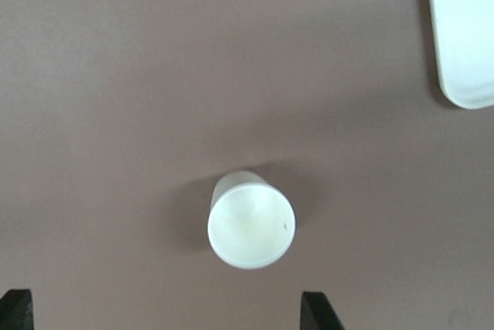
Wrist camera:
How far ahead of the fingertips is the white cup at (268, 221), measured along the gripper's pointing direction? 9.8 in
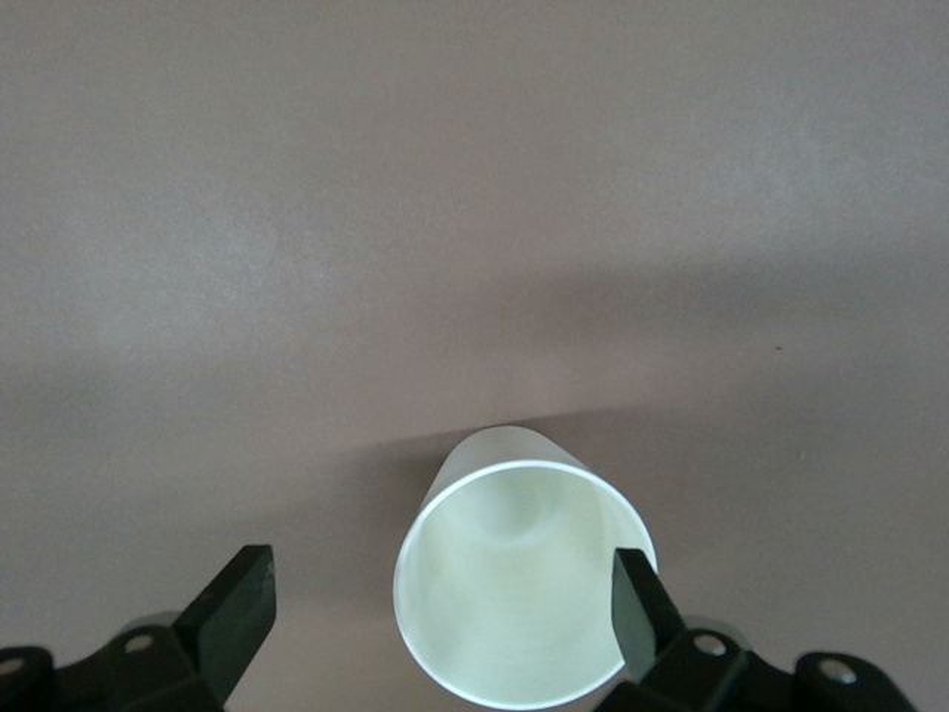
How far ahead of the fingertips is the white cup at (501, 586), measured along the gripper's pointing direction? 2.0 in
